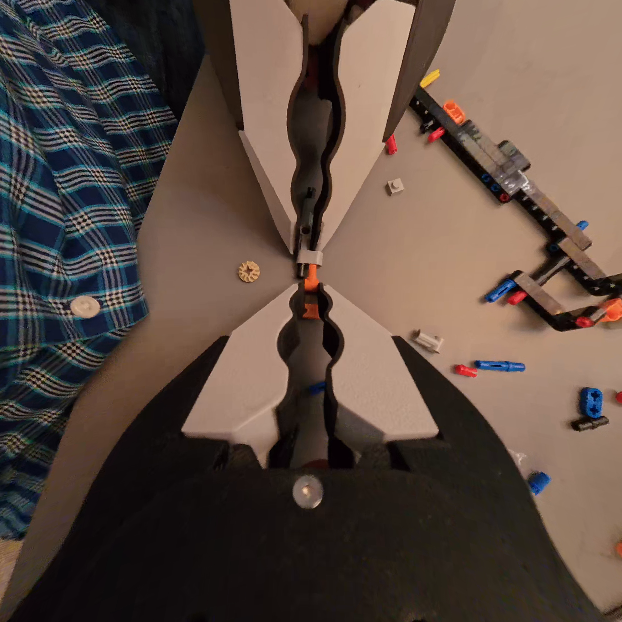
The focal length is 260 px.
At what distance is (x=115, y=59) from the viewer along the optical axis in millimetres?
177

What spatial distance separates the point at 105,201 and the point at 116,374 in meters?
0.10

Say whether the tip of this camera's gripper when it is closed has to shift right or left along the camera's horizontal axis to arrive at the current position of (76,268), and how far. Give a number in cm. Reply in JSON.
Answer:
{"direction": "left", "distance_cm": 10.4}

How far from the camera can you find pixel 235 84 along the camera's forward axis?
0.325 ft

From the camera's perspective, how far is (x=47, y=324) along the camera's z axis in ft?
0.34

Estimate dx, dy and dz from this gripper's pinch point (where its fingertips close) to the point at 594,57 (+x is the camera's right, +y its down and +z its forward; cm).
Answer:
(18.2, -14.8, 1.6)

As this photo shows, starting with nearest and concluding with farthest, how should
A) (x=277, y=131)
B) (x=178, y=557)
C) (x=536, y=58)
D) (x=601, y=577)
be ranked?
(x=178, y=557) → (x=277, y=131) → (x=601, y=577) → (x=536, y=58)

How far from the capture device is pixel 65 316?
0.11 metres

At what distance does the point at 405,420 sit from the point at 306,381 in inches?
3.47

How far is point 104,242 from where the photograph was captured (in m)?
0.12

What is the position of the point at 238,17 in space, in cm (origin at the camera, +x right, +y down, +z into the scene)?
(-2.5, -10.0, 8.9)

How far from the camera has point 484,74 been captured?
6.67 inches

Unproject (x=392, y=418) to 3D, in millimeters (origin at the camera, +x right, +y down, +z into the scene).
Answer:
(21, 28, 67)

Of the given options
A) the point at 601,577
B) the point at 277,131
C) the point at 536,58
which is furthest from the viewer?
the point at 536,58

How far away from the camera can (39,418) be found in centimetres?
13.5

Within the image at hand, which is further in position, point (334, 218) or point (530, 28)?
point (530, 28)

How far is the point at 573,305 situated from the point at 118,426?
27.0cm

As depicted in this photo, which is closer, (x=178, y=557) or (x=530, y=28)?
(x=178, y=557)

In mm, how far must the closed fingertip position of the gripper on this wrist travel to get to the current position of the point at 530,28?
225

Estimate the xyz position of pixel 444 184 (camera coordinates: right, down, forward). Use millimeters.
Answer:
(83, -78, 161)

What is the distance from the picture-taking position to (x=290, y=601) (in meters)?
0.04

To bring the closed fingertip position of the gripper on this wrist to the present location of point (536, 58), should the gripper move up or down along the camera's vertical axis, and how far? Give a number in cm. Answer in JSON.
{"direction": "up", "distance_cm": 14.9}

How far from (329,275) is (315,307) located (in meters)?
0.02

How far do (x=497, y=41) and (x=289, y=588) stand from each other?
0.935ft

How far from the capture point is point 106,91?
0.581 ft

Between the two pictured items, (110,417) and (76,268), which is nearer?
(76,268)

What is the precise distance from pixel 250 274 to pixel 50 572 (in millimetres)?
129
